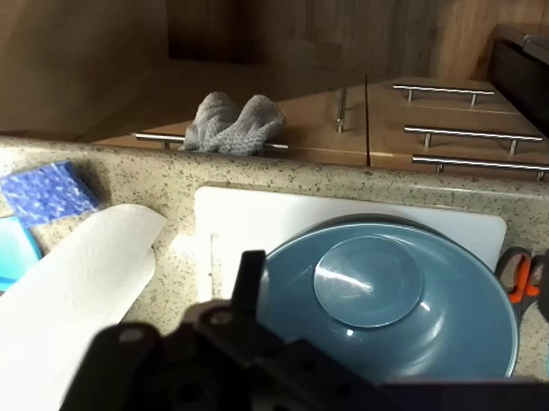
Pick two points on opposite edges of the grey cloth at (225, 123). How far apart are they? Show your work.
Real size ≈ 11.7 cm
Endpoints: (193, 121), (282, 127)
Size in pixels = √((282 − 193)² + (127 − 121)²) = 89 px
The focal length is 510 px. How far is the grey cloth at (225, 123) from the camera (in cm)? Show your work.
Distance = focal length × real size / size in pixels = 510 × 11.7 / 89 = 67.0 cm
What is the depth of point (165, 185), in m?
0.605
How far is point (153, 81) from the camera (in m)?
1.094
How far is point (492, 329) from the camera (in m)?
0.532
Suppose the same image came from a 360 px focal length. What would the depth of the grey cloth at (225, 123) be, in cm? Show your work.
Distance = focal length × real size / size in pixels = 360 × 11.7 / 89 = 47.3 cm
